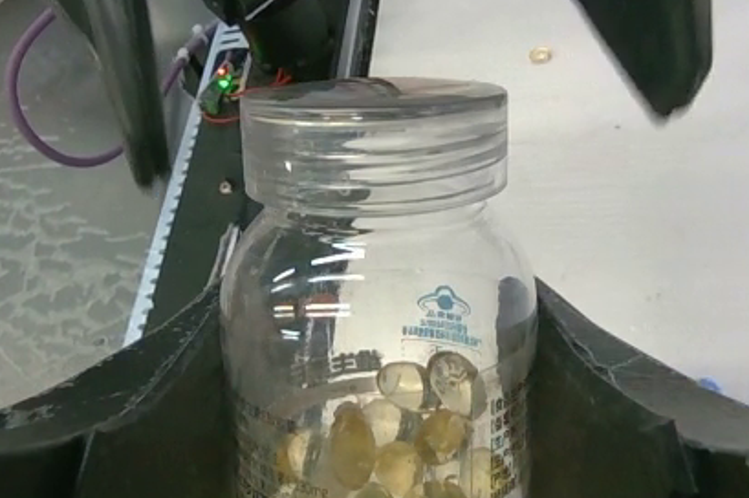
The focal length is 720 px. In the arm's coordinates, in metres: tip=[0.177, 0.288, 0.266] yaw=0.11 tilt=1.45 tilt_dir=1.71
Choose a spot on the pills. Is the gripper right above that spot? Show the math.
Pills: at (381, 465)
Spot straight below the gripper: (384, 282)
Gap right in the image ≈ 0.009 m
Gap up in the image ≈ -0.045 m
Image right, in the arm's axes = (cos(yaw), sin(yaw)) = (cos(0.11), sin(0.11)) = (0.994, 0.110)
Image up, in the arm's axes = (-sin(yaw), cos(yaw)) = (-0.110, 0.994)
Move = gap right × image right + gap up × image up = 0.009 × (0.994, 0.110) + (-0.045) × (-0.110, 0.994) = (0.014, -0.044) m
Goal = tip + move = (0.177, 0.288) + (0.014, -0.044) = (0.191, 0.244) m
Distance to move = √(0.014² + (-0.044)²) = 0.046 m
Lined up (within 0.02 m)? 0.046 ≥ 0.02, so no
